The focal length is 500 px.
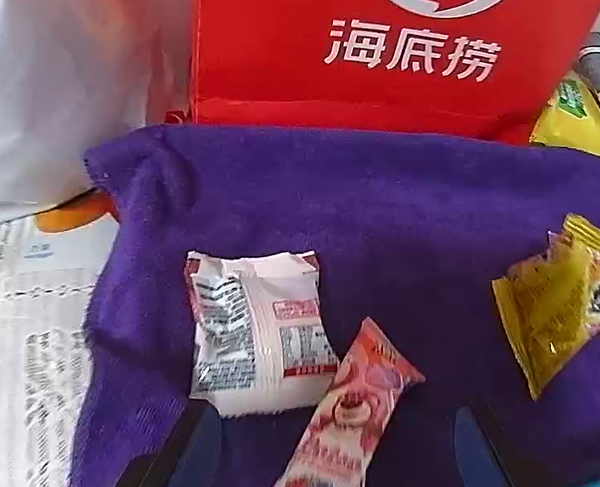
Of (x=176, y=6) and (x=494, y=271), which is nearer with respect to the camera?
(x=494, y=271)

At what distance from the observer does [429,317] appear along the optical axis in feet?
0.81

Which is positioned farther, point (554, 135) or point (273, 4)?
point (554, 135)

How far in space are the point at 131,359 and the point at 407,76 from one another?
19.8cm

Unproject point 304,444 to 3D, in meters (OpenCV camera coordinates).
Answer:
(0.001, 0.070, 0.166)

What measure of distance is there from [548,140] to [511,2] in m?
0.14

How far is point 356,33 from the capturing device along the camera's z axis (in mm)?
234

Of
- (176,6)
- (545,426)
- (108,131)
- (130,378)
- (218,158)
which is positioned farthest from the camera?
(176,6)

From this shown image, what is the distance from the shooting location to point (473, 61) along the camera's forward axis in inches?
9.96

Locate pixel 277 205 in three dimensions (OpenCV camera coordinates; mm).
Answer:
(-12, -20, 270)

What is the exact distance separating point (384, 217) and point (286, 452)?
5.70 inches

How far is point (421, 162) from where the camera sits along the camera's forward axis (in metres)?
0.29

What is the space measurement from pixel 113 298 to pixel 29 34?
0.372ft

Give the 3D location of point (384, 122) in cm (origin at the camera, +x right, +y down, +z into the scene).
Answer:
(4.8, -7.0, 28.3)

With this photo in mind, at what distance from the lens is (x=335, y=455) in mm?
161

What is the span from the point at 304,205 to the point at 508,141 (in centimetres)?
14.6

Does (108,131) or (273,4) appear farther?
(108,131)

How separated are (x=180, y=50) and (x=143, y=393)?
253mm

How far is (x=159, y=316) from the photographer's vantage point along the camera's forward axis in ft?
0.64

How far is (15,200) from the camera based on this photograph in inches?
9.20

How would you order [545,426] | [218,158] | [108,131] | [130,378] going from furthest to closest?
[218,158]
[108,131]
[545,426]
[130,378]

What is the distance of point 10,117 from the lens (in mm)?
187

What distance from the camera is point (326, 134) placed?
27.5 cm
